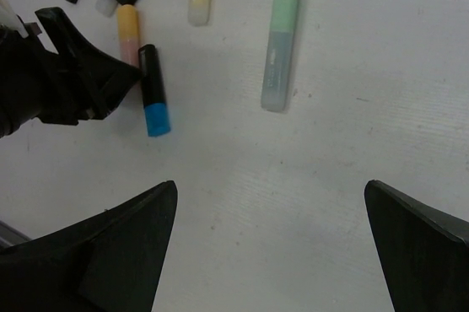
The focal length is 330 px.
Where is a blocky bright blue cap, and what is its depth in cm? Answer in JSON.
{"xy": [159, 126], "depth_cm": 35.8}
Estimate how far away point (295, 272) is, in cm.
30.2
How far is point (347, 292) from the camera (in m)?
0.282
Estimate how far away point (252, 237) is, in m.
0.321
